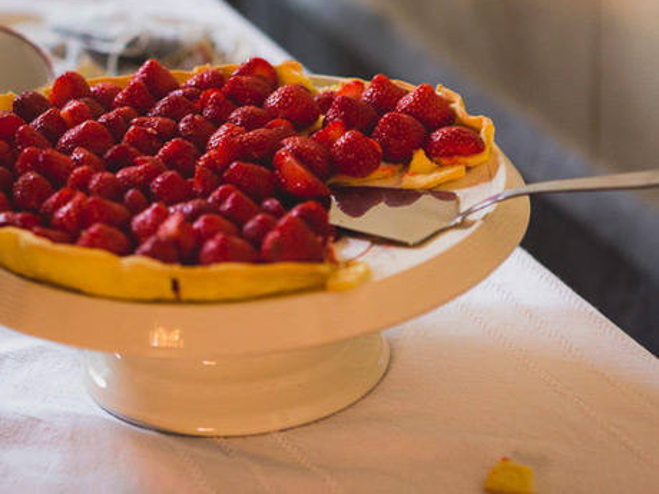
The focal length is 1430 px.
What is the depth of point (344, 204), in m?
0.76
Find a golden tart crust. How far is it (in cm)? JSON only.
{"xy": [158, 272], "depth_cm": 68.3}
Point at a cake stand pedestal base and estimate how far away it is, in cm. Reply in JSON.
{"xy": [235, 388], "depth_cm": 75.7}
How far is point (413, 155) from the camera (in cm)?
79.6
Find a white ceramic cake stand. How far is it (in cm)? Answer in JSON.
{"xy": [244, 334], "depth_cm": 67.8}
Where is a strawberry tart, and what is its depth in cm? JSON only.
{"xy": [192, 173], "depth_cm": 77.4}
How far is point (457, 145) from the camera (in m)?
0.78
